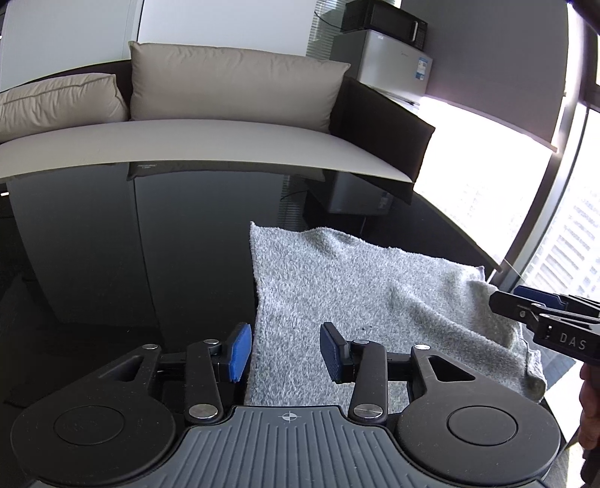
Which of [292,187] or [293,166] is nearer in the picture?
[292,187]

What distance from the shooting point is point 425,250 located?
34.6cm

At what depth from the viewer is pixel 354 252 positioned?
0.993 feet

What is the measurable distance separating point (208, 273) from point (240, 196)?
16.9cm

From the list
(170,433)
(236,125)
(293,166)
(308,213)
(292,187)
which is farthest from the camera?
(236,125)

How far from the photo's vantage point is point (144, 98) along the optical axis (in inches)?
36.26

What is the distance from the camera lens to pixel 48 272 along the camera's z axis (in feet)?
0.66

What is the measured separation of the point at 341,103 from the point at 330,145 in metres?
0.48

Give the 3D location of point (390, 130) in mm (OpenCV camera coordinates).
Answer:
(395, -502, 923)

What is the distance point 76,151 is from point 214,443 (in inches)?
32.18

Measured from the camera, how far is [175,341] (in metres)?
0.18

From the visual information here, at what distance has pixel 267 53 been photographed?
0.96 meters

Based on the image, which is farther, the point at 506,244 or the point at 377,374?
the point at 506,244

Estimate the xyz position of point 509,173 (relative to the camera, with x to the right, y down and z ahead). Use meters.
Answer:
(1.002, -0.401, 0.909)

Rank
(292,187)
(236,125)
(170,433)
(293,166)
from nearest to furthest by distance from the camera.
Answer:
(170,433) → (292,187) → (293,166) → (236,125)

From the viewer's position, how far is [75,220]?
27.6cm

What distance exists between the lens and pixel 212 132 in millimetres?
786

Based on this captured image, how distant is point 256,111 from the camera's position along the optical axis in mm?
1051

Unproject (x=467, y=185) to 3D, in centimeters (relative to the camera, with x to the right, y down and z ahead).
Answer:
(92.7, -39.9, 117.7)

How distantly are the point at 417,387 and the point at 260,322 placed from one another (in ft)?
0.47

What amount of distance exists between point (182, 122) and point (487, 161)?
1352mm

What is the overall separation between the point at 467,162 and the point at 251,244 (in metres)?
1.39
